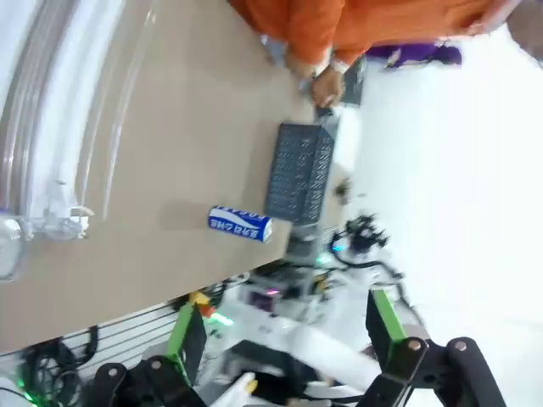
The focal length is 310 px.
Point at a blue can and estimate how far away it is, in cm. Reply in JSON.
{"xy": [243, 224], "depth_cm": 59.8}
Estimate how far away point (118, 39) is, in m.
0.316
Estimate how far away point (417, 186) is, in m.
3.498
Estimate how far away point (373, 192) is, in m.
3.730
